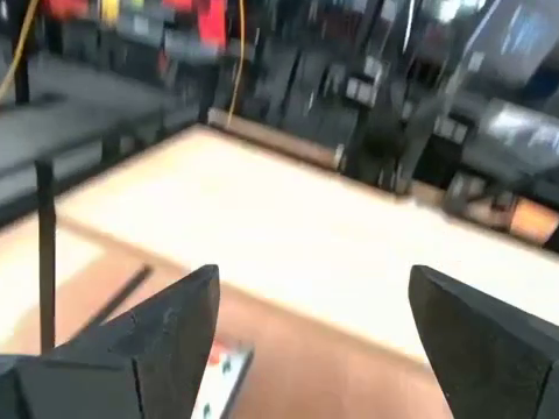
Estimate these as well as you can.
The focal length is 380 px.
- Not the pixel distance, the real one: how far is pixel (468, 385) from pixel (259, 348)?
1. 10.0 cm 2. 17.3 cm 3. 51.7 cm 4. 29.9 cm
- 4. 29.9 cm
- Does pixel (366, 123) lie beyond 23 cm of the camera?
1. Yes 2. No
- 1. Yes
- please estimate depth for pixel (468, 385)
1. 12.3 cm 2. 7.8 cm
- 2. 7.8 cm
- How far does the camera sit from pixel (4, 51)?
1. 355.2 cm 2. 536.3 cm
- 1. 355.2 cm
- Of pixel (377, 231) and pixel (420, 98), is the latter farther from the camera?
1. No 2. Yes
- 2. Yes
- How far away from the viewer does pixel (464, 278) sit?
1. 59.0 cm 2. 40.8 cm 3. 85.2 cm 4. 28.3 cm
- 4. 28.3 cm
